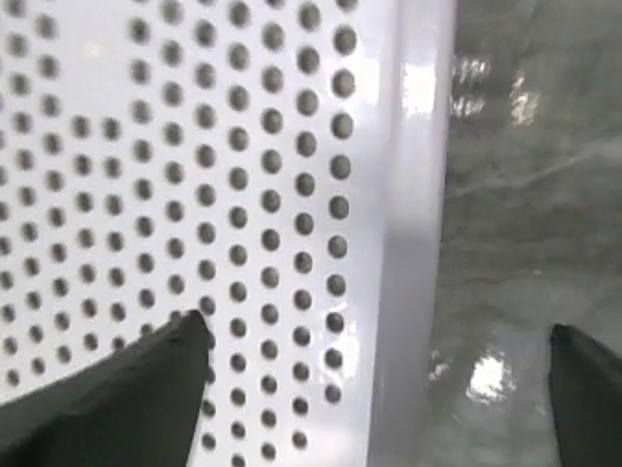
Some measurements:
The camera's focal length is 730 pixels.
the surface at 543,157 camera distance: 19.8 centimeters
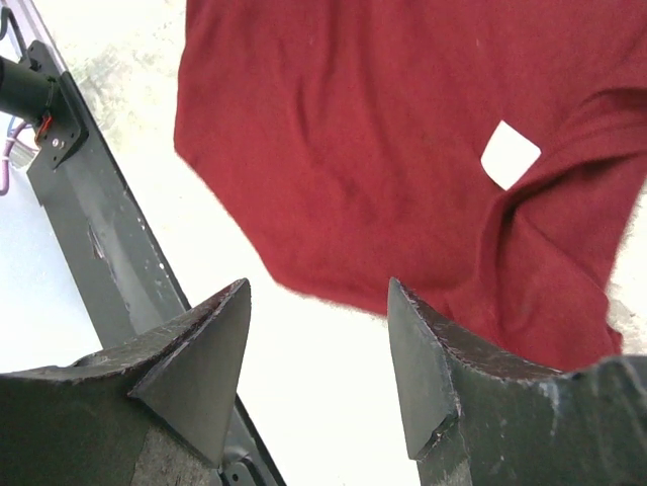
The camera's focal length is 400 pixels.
the surface at 198,332 camera distance: 9.5 centimeters
